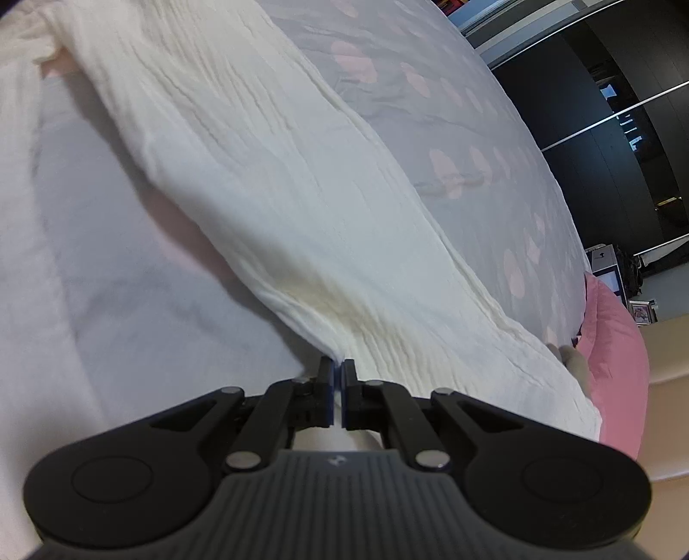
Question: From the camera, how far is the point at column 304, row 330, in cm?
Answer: Around 15.5 centimeters.

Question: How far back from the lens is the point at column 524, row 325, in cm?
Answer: That's 39.2 centimeters.

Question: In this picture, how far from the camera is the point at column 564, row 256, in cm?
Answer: I'd estimate 71.8 centimeters.

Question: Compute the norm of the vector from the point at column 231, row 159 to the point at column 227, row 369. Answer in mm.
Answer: approx 111 millimeters

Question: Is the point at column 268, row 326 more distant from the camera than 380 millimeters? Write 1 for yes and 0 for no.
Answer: 0

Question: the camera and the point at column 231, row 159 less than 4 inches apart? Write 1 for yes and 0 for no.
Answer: 0

